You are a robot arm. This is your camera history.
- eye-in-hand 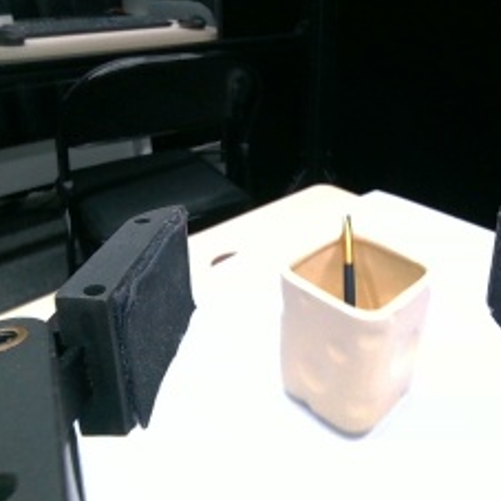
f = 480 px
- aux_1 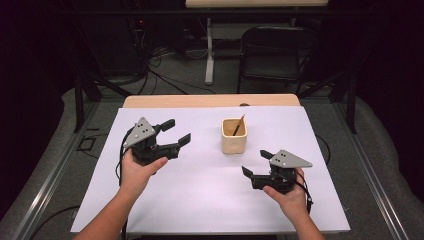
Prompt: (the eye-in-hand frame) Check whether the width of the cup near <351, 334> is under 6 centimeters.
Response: no

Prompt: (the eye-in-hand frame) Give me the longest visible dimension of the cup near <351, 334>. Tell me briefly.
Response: Around 13.5 centimeters long.

